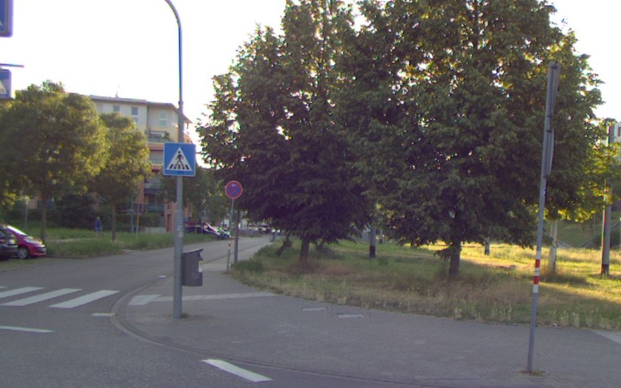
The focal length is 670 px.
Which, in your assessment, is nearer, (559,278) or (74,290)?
(74,290)

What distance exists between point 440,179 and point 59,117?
24.0 metres

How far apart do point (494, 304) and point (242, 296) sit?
538cm

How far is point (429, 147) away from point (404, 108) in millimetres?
1504

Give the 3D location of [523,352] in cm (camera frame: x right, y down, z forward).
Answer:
(284, 202, 870)

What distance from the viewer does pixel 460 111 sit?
1506cm

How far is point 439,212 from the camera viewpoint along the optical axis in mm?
15748

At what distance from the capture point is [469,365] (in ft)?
25.7

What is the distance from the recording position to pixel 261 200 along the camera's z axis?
82.0ft

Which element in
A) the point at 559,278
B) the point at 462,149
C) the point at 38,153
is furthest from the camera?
the point at 38,153

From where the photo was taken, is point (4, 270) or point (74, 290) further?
point (4, 270)

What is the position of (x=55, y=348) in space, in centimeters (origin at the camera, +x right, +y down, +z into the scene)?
(-316, 184, 841)

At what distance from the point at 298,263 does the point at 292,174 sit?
5498 millimetres

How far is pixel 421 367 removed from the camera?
784 cm

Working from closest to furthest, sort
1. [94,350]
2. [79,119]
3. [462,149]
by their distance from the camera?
[94,350], [462,149], [79,119]

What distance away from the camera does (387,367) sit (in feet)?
25.6

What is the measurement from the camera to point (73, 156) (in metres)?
33.9

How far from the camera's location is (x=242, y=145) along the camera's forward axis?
2394 cm

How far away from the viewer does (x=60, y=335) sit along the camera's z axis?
30.8ft

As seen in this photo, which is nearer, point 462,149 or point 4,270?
point 462,149

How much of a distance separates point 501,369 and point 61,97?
3003 cm

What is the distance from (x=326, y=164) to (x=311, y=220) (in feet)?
6.90

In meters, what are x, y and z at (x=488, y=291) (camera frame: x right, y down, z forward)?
(4.33, 2.26, 15.98)
